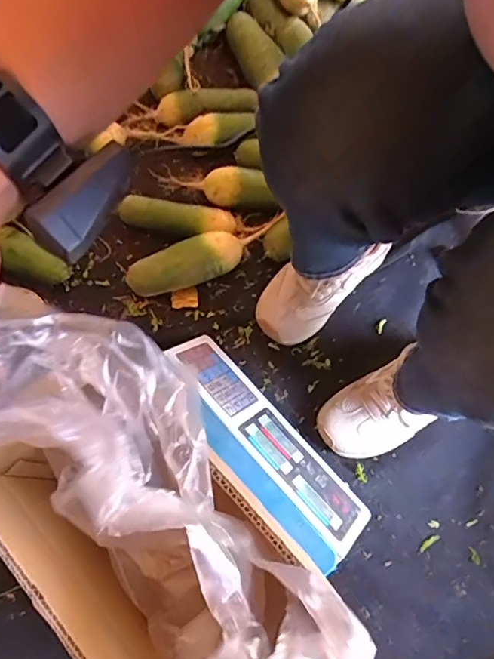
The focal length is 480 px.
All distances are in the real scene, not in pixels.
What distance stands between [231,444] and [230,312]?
231mm

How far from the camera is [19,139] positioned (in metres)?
0.248

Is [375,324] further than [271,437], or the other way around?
[375,324]

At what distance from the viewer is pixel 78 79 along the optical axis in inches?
10.87

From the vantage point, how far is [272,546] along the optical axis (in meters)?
0.294

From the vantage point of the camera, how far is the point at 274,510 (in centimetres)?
53.4

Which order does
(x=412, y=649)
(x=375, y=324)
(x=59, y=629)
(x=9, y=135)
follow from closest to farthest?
(x=9, y=135) → (x=59, y=629) → (x=412, y=649) → (x=375, y=324)

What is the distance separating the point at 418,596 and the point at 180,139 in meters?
0.740

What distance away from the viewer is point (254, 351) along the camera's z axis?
28.42 inches

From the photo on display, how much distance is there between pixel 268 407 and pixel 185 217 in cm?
30.5

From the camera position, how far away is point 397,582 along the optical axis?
62.4 centimetres

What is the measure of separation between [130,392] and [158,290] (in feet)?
1.477

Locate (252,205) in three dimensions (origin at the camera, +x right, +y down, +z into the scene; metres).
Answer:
(0.007, -0.188, 0.756)

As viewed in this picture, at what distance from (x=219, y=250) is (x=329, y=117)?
1.350ft

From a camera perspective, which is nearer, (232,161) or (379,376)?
(379,376)

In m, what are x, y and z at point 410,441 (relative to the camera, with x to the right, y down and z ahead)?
(0.226, 0.156, 0.673)

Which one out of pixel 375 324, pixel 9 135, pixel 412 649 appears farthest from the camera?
pixel 375 324

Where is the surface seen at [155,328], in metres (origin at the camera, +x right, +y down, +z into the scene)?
(-0.138, 0.000, 0.722)

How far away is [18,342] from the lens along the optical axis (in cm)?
27.1

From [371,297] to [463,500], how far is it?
0.316 metres

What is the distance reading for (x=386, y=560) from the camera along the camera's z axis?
630 mm

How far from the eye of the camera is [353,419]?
64.6cm
